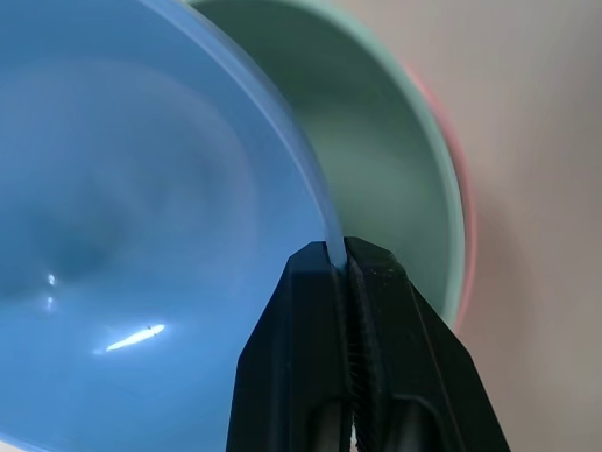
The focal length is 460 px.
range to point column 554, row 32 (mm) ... 159
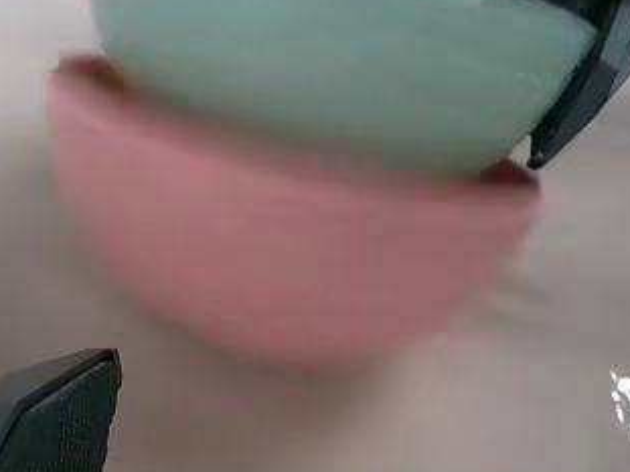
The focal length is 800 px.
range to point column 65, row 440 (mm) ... 81
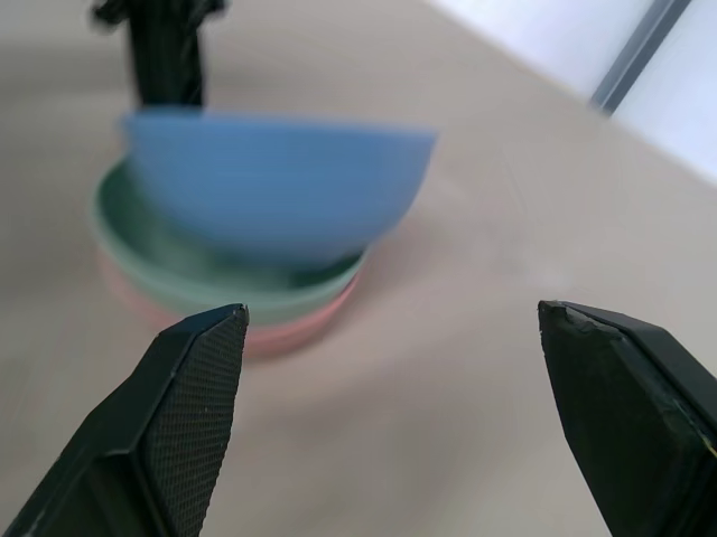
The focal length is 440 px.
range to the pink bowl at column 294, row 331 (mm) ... 243
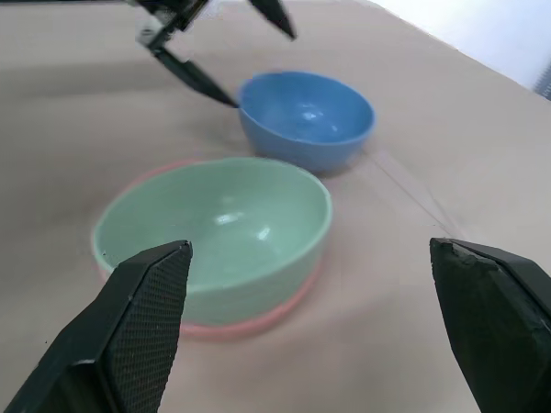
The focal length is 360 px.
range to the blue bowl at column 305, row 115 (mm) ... 395
